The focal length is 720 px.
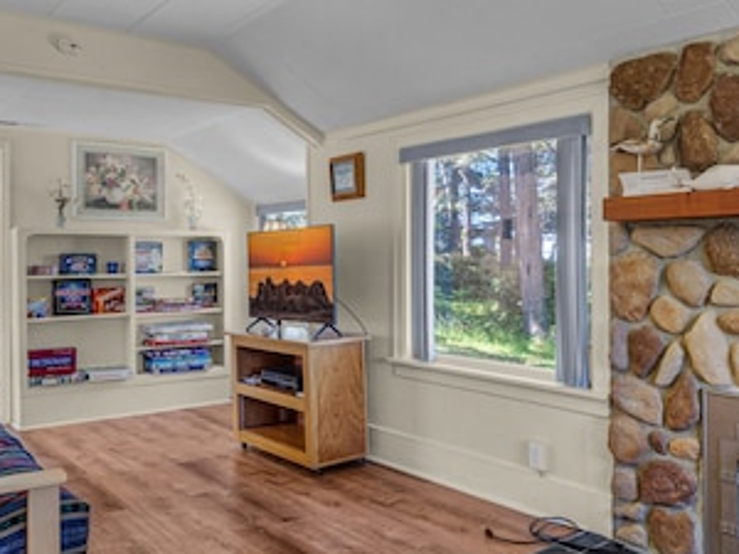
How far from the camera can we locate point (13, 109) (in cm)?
464

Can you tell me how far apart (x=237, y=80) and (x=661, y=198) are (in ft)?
8.77

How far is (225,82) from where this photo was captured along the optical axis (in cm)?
430

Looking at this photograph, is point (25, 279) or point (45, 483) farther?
point (25, 279)

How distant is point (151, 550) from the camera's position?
3.00 metres

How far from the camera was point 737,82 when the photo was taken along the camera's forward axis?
2.64 metres

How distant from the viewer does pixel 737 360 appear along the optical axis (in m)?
2.69

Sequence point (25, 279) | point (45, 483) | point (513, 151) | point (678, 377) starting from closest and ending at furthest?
1. point (45, 483)
2. point (678, 377)
3. point (513, 151)
4. point (25, 279)

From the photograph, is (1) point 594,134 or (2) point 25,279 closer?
(1) point 594,134

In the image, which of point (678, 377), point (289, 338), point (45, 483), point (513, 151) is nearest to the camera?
point (45, 483)

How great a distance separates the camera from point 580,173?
322cm

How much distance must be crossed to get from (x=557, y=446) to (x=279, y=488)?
145 centimetres

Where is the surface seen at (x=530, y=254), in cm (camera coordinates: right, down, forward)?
(78, -11, 356)

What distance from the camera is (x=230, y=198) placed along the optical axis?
6.37m

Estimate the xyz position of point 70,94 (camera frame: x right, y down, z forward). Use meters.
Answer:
(-1.80, -1.10, 4.25)

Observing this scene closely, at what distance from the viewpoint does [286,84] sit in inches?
168

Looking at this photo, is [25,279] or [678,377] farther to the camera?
[25,279]

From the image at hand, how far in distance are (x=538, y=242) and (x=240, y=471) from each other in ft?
6.87

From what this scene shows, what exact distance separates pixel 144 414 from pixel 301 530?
279cm

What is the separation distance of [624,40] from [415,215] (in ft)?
5.11

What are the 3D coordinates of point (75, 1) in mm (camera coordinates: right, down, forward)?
(-1414, -1324, 3378)

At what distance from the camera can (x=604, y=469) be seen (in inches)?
124

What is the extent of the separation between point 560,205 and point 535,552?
4.86 feet
